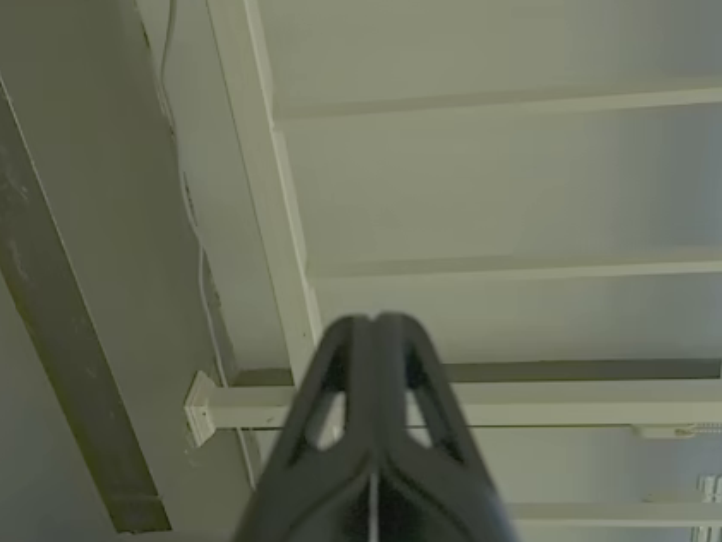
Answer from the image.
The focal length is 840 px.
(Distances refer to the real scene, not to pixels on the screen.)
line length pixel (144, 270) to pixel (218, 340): 232 millimetres.
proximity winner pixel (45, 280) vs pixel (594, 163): Pixel (45, 280).
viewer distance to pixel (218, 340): 1142 millimetres.
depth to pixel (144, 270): 936 millimetres.
